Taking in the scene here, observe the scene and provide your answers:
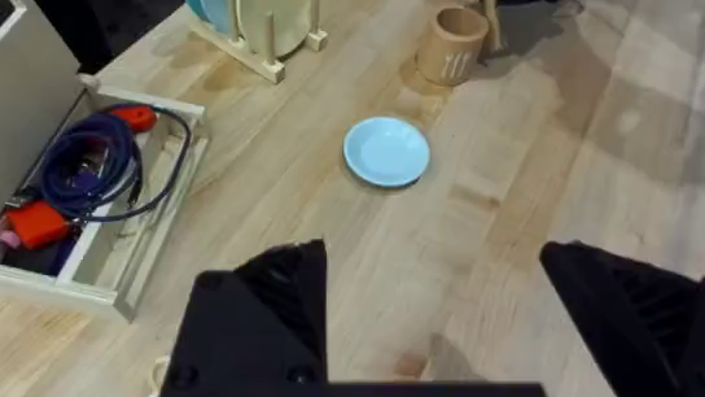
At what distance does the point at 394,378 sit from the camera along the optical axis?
339 millimetres

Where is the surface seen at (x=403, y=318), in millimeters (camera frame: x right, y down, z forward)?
(39, 93, 363)

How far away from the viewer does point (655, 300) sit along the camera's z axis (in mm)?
134

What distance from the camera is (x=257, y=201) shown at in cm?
40.6

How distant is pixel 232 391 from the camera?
103mm

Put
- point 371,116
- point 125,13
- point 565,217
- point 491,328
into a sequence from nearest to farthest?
point 491,328, point 565,217, point 371,116, point 125,13

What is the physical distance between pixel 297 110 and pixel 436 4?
24.2 centimetres

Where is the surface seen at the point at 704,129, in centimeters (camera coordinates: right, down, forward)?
(36.5, -7.2, 51.4)

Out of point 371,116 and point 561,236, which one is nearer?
point 561,236

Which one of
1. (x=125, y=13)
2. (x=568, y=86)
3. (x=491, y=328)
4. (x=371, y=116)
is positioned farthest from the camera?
(x=125, y=13)

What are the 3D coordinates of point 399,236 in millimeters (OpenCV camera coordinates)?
(40, 33, 403)

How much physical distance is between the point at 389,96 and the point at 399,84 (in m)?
0.021

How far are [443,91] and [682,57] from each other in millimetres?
299

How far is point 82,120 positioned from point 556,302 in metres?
0.405

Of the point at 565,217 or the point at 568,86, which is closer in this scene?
the point at 565,217

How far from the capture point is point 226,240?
0.382 meters

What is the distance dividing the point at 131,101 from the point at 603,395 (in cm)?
43.9

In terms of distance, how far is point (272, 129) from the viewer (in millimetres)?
452

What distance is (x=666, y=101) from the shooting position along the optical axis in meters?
0.531

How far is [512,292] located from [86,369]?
0.326m

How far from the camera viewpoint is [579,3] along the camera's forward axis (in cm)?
61.3

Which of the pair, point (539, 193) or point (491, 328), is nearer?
point (491, 328)

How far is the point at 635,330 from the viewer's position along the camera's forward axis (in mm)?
127
